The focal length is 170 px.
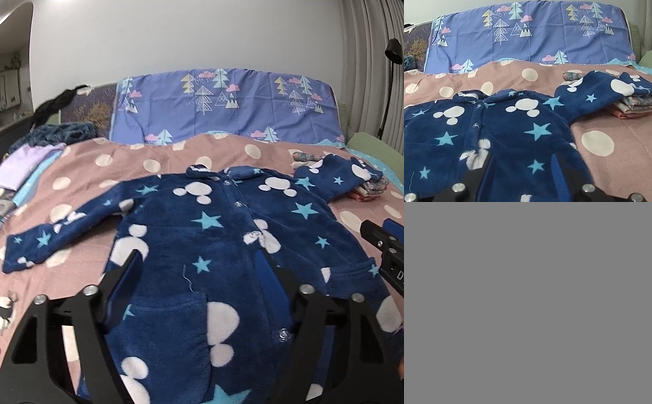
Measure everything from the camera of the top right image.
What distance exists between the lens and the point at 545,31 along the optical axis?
1041mm

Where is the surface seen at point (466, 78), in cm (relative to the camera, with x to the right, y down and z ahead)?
(-31.6, -11.8, 81.1)

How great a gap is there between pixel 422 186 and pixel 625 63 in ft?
3.641

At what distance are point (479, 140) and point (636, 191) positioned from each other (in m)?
0.295

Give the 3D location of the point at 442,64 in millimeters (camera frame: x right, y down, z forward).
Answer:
(-558, -245, 980)

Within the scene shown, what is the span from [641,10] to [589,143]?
1518mm

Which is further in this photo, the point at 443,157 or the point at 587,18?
the point at 587,18

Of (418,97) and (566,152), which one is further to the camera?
(418,97)

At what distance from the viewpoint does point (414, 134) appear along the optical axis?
0.312m

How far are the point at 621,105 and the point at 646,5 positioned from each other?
1.358 metres

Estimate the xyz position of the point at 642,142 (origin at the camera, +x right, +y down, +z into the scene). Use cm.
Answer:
(23.7, 8.0, 27.9)

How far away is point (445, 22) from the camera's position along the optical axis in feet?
3.433

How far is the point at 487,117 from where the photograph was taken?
382 mm

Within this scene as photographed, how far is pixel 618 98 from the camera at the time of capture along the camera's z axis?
0.333 m

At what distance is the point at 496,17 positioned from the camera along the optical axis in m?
1.038

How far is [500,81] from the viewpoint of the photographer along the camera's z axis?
2.322ft

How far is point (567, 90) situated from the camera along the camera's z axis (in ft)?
1.469

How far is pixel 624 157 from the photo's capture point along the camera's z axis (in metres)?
0.255

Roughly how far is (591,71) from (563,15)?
31.38 inches

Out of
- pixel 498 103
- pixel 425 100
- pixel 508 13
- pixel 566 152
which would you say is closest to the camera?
pixel 566 152

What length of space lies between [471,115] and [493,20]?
2.897ft

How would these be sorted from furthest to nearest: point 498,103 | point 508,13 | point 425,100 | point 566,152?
1. point 508,13
2. point 425,100
3. point 498,103
4. point 566,152

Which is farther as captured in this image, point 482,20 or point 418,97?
point 482,20
